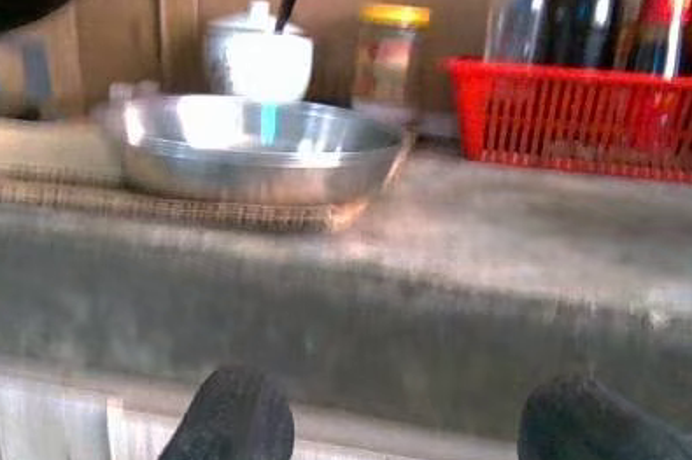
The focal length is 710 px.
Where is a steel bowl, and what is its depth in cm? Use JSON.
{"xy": [214, 133], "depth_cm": 48.6}
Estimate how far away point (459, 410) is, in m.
0.336
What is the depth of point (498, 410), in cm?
33.2
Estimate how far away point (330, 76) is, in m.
0.835
